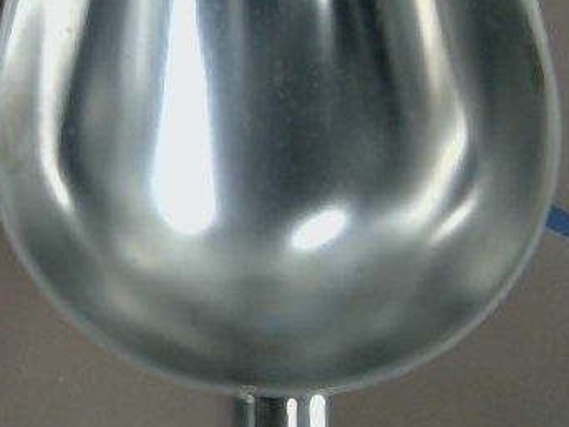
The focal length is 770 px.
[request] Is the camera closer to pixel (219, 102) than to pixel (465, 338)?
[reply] yes
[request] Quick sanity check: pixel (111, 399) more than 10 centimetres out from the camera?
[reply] yes
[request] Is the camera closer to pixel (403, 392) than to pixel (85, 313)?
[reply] no
